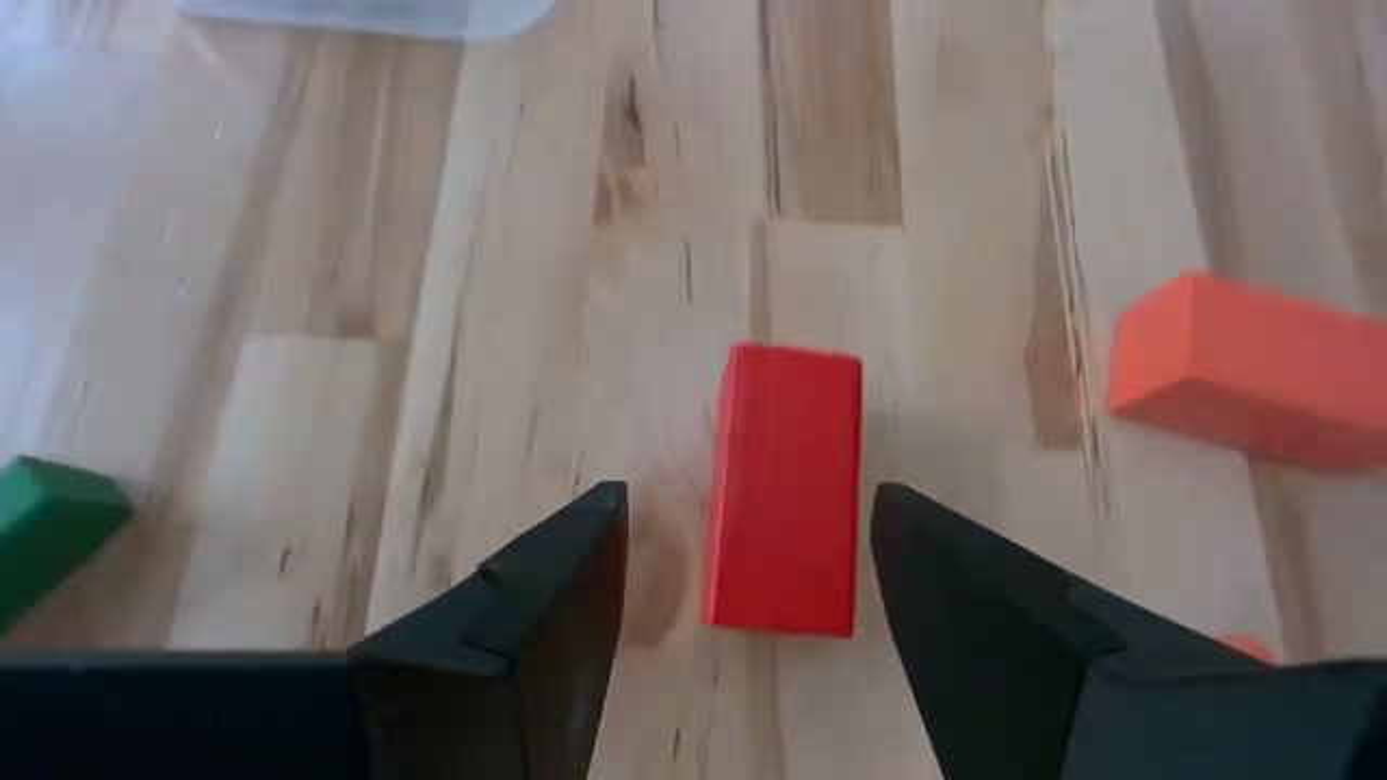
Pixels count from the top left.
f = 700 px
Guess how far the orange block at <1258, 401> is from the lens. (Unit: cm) 15.7 cm
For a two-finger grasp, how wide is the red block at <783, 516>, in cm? 3.0 cm
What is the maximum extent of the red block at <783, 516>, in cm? 5.9 cm
